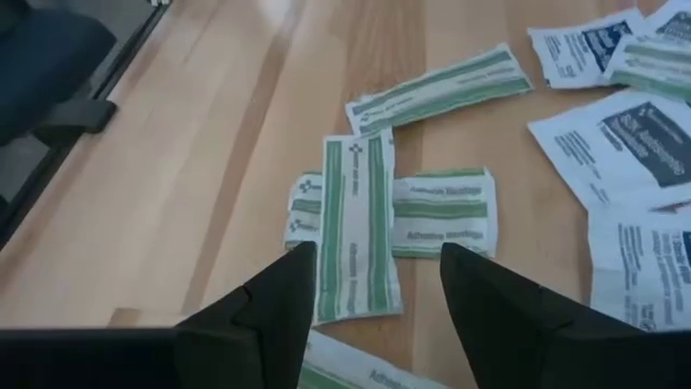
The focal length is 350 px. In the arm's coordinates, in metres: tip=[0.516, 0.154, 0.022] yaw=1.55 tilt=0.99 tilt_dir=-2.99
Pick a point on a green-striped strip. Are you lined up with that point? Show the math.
Green-striped strip: pixel (356, 220)
Spot straight below the gripper: (392, 284)
Offset right in the image ≈ -0.014 m
Offset up in the image ≈ 0.029 m
Image right, in the arm's axes = (cos(yaw), sin(yaw)) = (cos(1.55), sin(1.55)) = (0.021, 1.000)
Image up, in the arm's axes = (-sin(yaw), cos(yaw)) = (-1.000, 0.021)
Move = offset right × image right + offset up × image up = -0.014 × (0.021, 1.000) + 0.029 × (-1.000, 0.021) = (-0.029, -0.013) m
Target = tip + move = (0.516, 0.154) + (-0.029, -0.013) = (0.487, 0.141) m
Distance to move = √((-0.029)² + (-0.013)²) = 0.032 m
Lined up (within 0.02 m)? 0.032 ≥ 0.02, so no
